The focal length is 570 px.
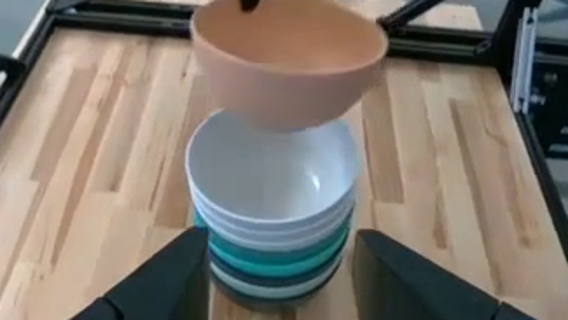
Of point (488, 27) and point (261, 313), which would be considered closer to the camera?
point (261, 313)

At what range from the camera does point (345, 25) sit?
1.529 ft

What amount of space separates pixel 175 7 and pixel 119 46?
127 millimetres

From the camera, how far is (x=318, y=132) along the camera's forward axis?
54.2cm

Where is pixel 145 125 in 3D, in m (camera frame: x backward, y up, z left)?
(-0.780, 0.049, 0.194)

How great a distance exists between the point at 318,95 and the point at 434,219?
0.385 m

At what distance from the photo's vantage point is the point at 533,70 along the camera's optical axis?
95.4cm

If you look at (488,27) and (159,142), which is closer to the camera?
(159,142)

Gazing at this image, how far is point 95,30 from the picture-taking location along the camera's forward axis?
0.918m

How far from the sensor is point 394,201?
0.731 metres

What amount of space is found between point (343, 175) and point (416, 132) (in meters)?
0.358

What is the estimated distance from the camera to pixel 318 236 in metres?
0.473

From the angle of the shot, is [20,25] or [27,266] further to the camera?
[20,25]

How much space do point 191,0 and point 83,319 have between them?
3.228 ft

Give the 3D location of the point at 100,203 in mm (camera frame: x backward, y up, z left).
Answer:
(-676, -53, 225)

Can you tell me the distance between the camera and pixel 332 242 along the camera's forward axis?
1.639ft

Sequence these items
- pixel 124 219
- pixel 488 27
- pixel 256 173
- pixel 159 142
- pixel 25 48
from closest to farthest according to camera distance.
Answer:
pixel 256 173 < pixel 124 219 < pixel 159 142 < pixel 25 48 < pixel 488 27

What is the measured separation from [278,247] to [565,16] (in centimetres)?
250.5

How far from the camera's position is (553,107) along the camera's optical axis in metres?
0.994

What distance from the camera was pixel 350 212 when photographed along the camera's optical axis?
1.657 feet

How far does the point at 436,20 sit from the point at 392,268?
1007mm

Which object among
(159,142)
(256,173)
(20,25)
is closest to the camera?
(256,173)

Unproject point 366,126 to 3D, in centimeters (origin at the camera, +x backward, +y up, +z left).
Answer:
(-82.5, 4.8, -11.5)
